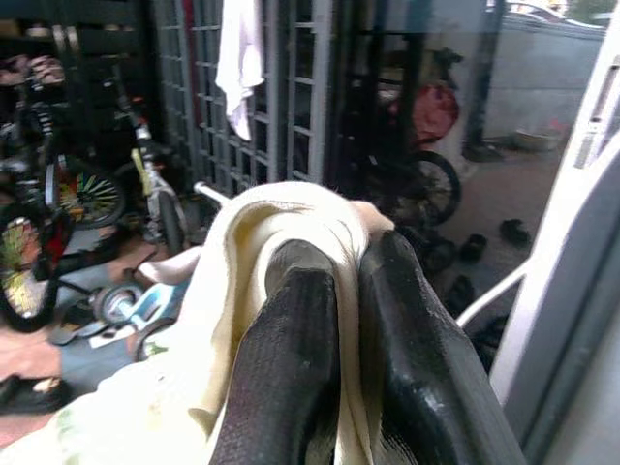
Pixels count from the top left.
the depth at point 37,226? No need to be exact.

138 centimetres

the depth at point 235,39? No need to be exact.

101 centimetres

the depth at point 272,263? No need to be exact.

9 centimetres

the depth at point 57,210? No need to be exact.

146 centimetres

